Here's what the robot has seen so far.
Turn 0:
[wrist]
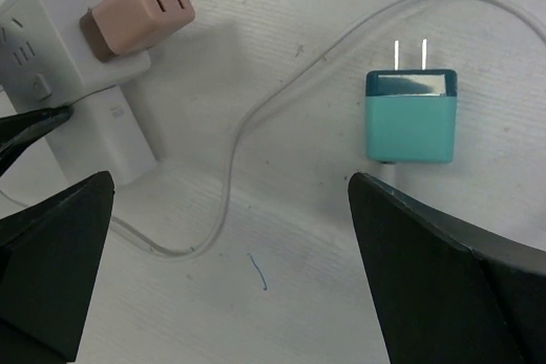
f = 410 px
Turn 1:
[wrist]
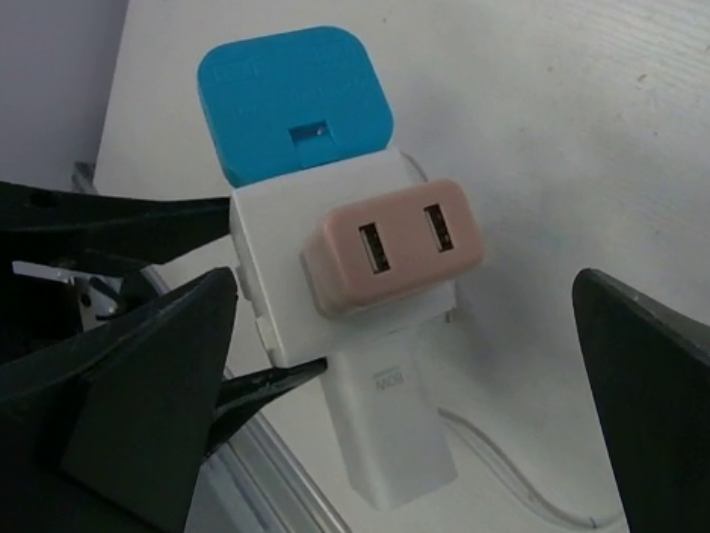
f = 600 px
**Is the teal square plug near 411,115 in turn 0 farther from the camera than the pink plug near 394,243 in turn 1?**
Yes.

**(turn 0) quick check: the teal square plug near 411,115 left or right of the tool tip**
Right.

